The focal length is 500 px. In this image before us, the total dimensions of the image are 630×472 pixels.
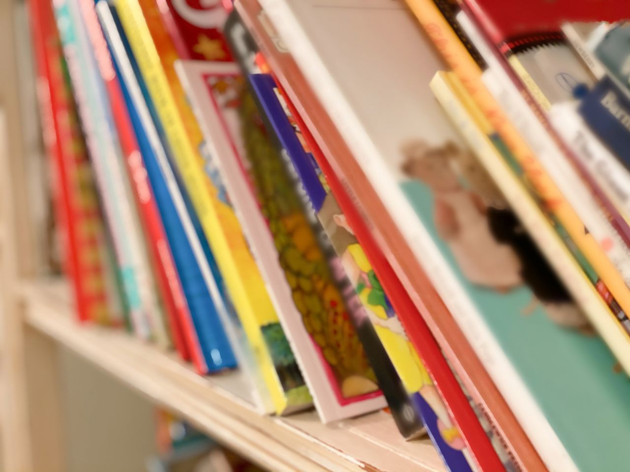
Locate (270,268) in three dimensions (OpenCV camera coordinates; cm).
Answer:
(-3, 2, 37)

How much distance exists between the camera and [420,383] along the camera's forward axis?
0.97 ft

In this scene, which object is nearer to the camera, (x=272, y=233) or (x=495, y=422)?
(x=495, y=422)

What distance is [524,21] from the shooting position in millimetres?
271

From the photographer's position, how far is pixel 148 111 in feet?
1.50

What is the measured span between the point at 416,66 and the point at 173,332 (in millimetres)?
337

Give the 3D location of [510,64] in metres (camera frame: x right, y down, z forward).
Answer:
(0.10, -0.09, 0.26)

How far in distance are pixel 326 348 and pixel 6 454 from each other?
0.76 m

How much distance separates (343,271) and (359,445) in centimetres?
12

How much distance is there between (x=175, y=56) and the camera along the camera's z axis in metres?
0.45

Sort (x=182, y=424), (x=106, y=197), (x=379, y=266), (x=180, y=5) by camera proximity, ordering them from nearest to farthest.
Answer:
(x=379, y=266)
(x=180, y=5)
(x=106, y=197)
(x=182, y=424)

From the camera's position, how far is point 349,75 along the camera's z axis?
0.99 ft

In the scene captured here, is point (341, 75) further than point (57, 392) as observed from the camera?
No

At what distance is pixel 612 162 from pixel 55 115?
2.04 feet

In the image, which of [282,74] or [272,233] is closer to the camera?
[282,74]

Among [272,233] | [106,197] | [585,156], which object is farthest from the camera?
[106,197]

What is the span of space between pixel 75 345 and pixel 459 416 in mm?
552

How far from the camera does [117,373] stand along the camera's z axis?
572 millimetres

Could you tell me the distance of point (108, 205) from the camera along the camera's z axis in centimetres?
58

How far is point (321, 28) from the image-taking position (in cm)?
31

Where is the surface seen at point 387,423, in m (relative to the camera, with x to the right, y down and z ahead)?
(0.05, 0.13, 0.35)

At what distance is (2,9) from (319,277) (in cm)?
76

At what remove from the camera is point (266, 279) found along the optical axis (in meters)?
0.37
